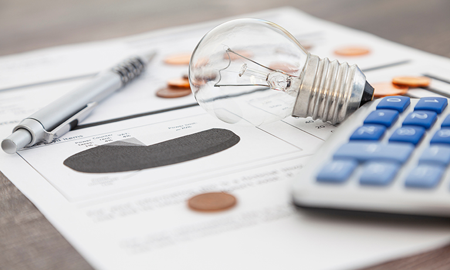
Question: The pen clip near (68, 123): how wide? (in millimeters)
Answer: 4 mm

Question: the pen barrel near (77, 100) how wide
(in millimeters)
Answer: 9 mm

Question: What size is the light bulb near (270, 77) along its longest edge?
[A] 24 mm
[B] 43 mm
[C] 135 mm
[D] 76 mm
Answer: D

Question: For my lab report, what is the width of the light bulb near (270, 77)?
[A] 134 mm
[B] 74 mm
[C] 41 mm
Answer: C

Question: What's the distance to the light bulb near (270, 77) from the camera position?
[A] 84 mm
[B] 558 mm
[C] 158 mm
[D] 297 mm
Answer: D

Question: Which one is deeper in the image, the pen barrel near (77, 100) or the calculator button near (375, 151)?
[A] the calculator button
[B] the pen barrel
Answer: B

